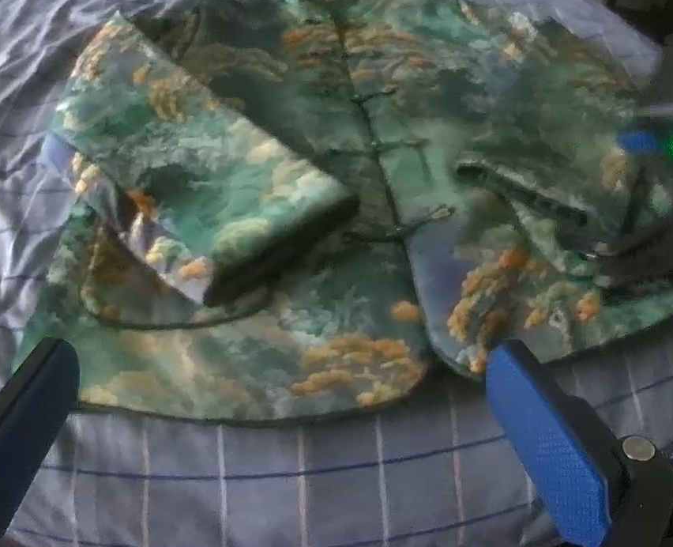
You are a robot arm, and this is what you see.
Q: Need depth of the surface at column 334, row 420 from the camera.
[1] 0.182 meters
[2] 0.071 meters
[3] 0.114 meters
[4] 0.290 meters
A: 4
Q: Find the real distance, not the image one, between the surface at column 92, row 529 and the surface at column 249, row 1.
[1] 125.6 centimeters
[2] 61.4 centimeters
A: 2
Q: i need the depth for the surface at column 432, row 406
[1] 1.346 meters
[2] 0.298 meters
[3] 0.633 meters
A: 2
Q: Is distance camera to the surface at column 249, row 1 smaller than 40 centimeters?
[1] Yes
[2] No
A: 2
